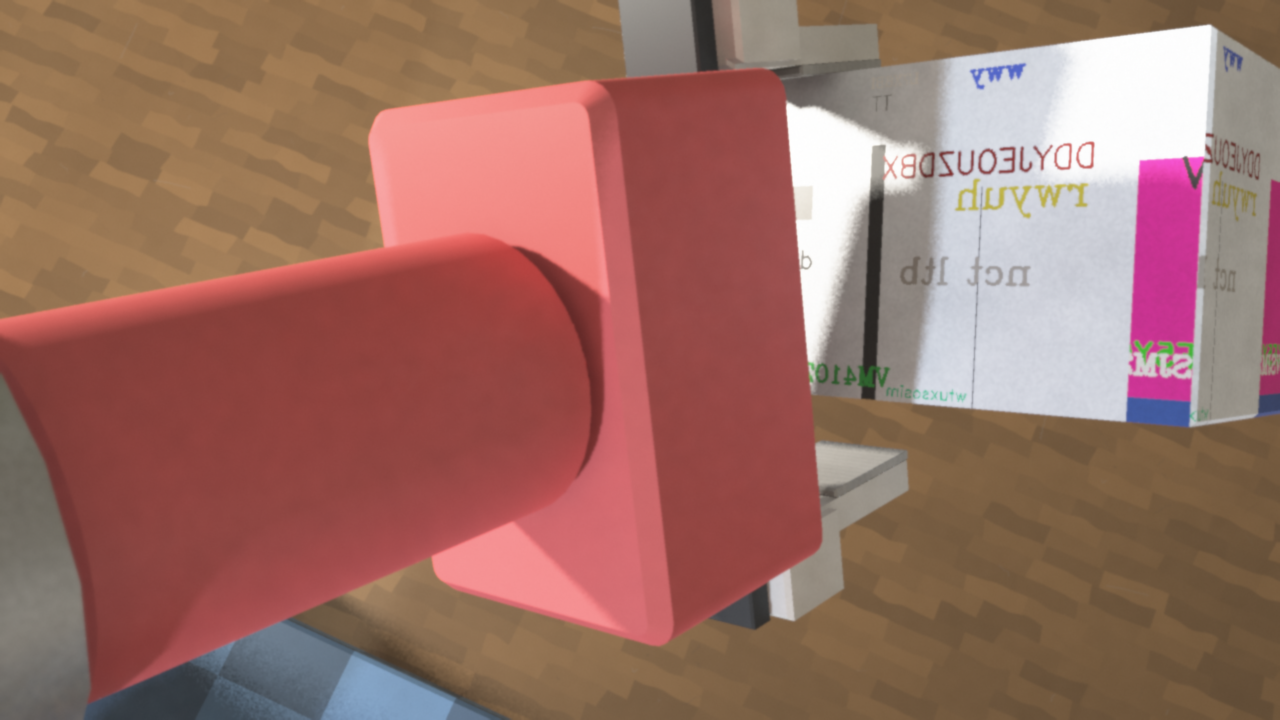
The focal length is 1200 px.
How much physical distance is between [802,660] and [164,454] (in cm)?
107.1

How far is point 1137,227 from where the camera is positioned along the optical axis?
0.200 meters

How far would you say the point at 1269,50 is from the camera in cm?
130.7

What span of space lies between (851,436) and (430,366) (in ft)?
3.522

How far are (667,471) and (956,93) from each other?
0.096m

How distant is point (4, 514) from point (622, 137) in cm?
9.2

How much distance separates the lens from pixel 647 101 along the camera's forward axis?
0.562 ft

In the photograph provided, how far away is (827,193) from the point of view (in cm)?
24.1

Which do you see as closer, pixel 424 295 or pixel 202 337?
pixel 202 337

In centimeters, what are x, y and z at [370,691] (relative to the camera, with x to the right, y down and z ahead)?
(-12.5, 15.4, 55.6)

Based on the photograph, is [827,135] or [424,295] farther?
[827,135]

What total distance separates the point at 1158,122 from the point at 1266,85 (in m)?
0.032

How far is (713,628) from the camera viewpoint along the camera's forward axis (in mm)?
1150

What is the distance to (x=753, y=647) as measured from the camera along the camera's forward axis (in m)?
1.146

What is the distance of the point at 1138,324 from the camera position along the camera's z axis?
200 mm

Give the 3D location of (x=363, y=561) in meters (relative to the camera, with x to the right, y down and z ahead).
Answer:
(-0.035, 0.026, 0.152)

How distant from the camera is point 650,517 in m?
0.178

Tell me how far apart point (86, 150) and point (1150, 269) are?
129.5 cm

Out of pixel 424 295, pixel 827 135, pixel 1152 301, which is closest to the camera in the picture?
pixel 424 295

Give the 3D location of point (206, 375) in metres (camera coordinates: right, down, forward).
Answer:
(-0.049, 0.002, 0.135)

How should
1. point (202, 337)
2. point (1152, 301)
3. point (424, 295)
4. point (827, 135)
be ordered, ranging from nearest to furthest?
point (202, 337) < point (424, 295) < point (1152, 301) < point (827, 135)

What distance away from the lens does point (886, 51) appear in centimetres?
130.9
